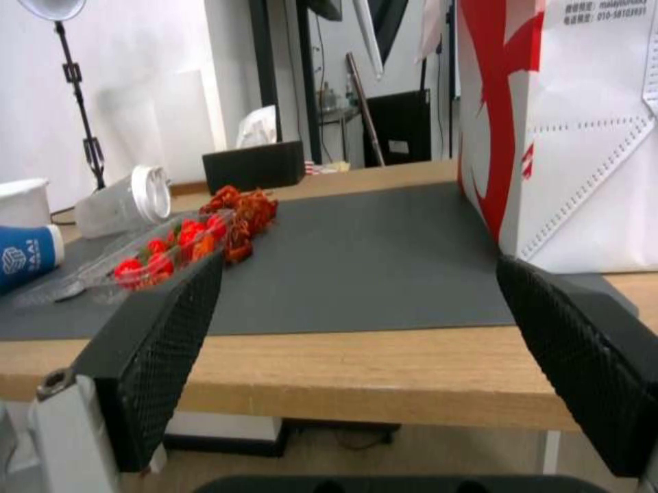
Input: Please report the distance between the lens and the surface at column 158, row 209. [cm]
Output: The camera is 61.9 centimetres from the surface at column 158, row 209.
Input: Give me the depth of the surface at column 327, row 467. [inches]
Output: 44.5 inches or so.
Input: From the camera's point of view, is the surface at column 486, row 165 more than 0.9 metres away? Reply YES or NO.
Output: NO
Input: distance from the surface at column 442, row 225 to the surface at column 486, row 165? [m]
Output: Around 0.091 metres, point to point.
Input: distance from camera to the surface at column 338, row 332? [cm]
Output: It's roughly 26.7 centimetres from the lens.
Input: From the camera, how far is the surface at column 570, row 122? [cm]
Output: About 25.9 centimetres.
